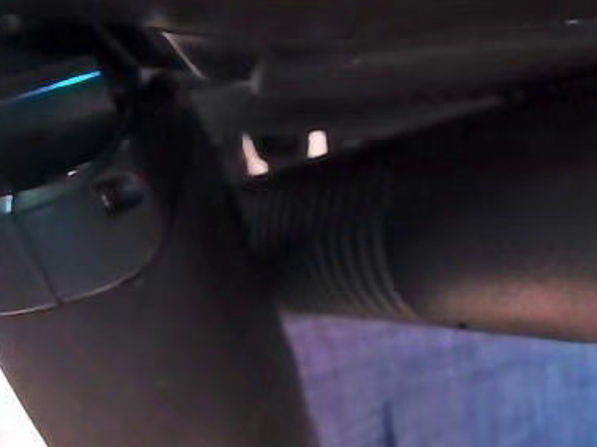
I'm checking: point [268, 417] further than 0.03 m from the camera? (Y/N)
Y
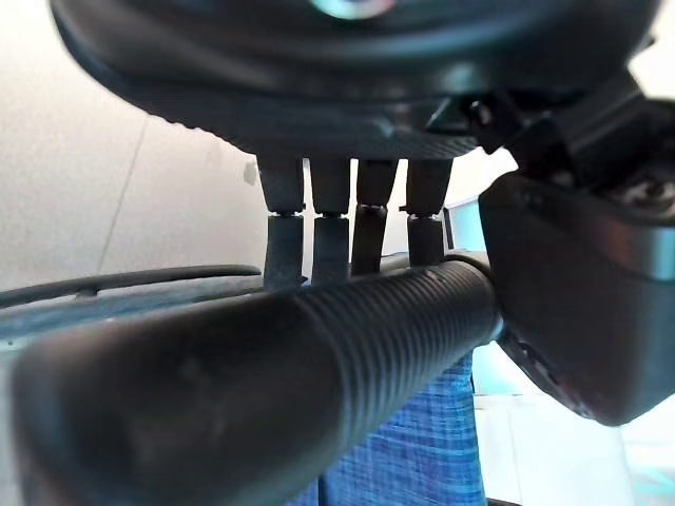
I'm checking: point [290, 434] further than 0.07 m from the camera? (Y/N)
N
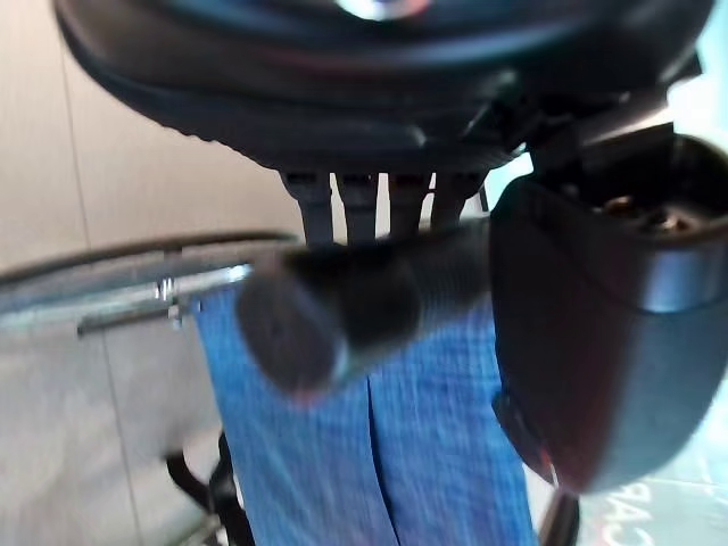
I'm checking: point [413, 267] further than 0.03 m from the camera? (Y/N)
Y
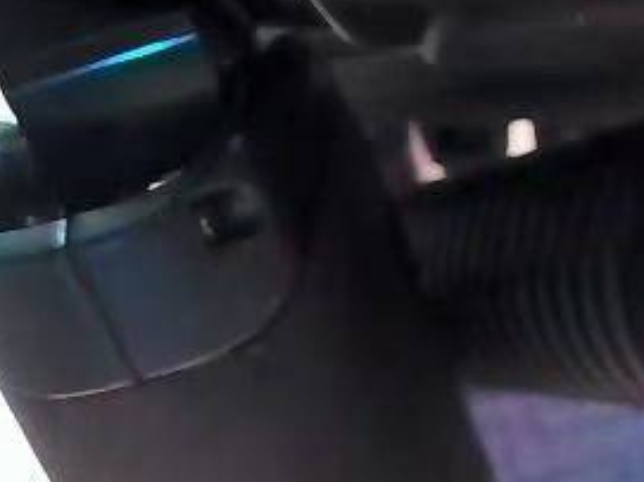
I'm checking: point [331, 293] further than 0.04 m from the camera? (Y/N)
Y
